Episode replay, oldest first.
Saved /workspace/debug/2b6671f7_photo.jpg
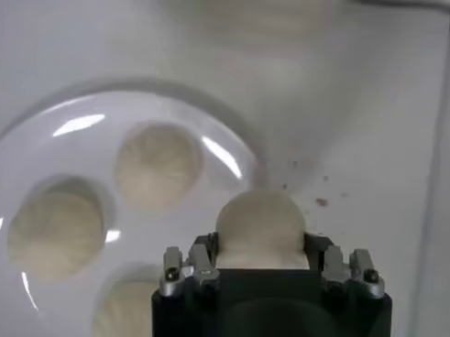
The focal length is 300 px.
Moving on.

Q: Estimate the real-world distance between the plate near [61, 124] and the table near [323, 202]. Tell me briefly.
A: It comes to 31 cm.
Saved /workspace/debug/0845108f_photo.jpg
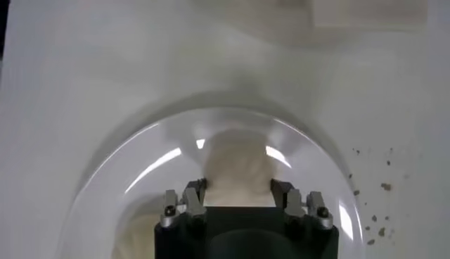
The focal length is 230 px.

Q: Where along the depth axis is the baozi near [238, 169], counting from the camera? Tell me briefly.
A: The baozi near [238, 169] sits about 26 cm away.
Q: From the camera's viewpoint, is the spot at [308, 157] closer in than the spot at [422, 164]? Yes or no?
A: Yes.
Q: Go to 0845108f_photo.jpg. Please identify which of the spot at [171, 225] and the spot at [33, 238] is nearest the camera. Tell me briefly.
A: The spot at [171, 225], by the look of it.
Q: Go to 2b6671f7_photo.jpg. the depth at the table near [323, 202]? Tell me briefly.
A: Roughly 38 cm from the viewpoint.
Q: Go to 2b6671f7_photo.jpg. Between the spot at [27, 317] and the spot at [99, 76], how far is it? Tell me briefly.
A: My estimate is 27 cm.
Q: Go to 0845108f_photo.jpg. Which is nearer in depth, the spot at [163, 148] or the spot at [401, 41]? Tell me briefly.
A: The spot at [163, 148], I think.
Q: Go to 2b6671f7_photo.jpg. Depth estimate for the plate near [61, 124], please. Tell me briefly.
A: About 32 cm.
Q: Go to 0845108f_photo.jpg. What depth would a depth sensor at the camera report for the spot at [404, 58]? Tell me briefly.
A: Close to 29 cm.
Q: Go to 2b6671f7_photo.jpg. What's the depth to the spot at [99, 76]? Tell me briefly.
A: Depth: 35 cm.
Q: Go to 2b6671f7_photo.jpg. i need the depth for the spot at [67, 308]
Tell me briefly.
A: Somewhere near 33 cm.
